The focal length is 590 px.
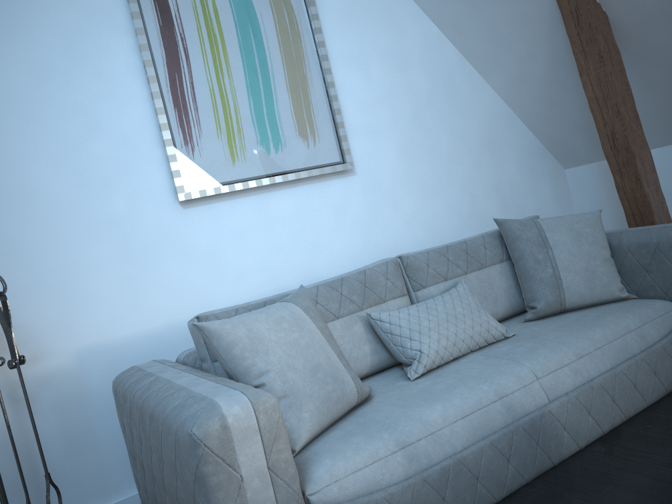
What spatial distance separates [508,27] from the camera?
3.33 m

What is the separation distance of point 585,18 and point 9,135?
268 cm

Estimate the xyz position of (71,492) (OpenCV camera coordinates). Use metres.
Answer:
(-1.07, 0.97, 2.41)

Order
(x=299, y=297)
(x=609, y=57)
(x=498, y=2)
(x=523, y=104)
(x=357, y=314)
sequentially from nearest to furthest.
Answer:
1. (x=299, y=297)
2. (x=357, y=314)
3. (x=609, y=57)
4. (x=498, y=2)
5. (x=523, y=104)

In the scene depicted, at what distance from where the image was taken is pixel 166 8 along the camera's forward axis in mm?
2720

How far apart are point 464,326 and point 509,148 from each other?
6.17ft

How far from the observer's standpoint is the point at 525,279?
106 inches

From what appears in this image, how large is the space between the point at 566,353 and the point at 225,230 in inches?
62.4

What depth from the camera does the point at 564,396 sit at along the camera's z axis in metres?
2.06

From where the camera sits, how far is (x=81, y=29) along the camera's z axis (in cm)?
256

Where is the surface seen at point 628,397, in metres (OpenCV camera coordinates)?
(1.09, 0.54, 2.20)

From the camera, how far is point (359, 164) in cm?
324

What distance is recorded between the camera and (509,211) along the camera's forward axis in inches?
149

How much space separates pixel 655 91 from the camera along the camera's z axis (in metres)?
3.20

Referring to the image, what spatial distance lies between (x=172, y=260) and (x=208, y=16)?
46.3 inches

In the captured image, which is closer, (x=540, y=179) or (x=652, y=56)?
(x=652, y=56)

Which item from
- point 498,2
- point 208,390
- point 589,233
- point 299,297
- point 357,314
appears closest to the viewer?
point 208,390

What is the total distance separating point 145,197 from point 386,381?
1332mm

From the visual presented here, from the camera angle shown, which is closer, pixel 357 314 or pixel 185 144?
pixel 357 314

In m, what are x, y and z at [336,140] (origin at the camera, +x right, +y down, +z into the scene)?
(0.00, -0.59, 3.13)

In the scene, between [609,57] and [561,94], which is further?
[561,94]

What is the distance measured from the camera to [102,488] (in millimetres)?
2464

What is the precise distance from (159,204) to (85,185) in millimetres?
318
